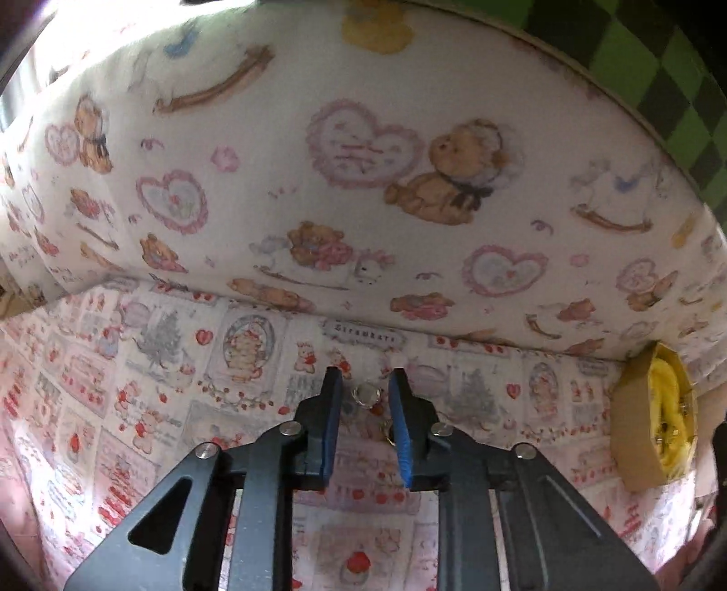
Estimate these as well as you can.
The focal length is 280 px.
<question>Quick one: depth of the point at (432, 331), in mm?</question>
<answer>145 mm</answer>
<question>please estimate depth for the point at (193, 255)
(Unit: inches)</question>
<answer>4.2 in</answer>
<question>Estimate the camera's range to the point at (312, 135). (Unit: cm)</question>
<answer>6.0 cm</answer>
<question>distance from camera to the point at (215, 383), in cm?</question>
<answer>11.9 cm</answer>
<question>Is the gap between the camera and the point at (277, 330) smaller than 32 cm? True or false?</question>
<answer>true</answer>
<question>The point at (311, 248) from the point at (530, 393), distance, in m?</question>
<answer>0.145 m</answer>
